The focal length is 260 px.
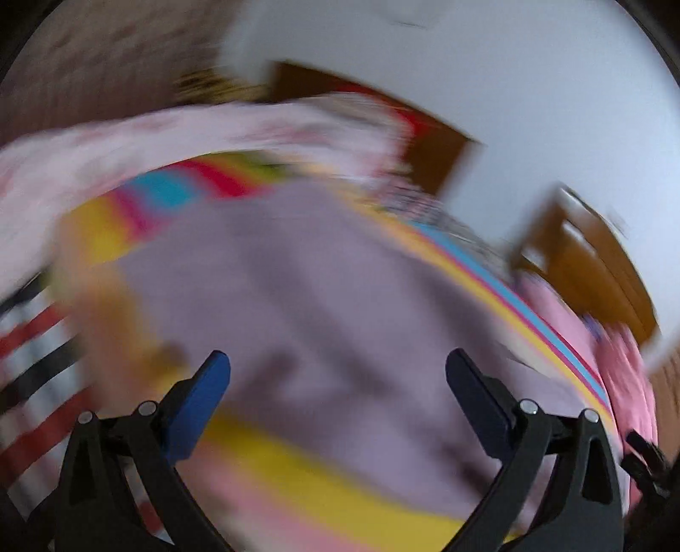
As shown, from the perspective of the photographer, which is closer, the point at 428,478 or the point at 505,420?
the point at 505,420

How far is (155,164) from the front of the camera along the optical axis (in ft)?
1.280

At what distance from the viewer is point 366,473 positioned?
0.434ft

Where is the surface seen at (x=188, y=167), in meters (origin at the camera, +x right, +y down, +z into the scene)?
(-0.206, -0.155, 0.293)

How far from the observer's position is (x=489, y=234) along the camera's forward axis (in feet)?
4.779

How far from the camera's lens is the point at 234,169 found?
1.010ft

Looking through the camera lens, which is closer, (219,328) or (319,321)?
(219,328)

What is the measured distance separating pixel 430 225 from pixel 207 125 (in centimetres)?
102.8

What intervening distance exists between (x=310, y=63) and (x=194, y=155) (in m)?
1.496

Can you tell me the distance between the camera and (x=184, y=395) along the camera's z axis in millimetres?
72

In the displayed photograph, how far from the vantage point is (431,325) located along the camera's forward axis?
25.0cm

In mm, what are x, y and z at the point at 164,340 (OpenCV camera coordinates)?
(-120, 41, 150)

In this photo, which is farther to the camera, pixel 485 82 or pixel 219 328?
pixel 485 82

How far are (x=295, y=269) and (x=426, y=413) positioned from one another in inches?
6.34

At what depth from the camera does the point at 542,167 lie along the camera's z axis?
43.60 inches

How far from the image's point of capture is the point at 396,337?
224mm

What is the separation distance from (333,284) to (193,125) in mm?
905

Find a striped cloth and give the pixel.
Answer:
(30, 352)
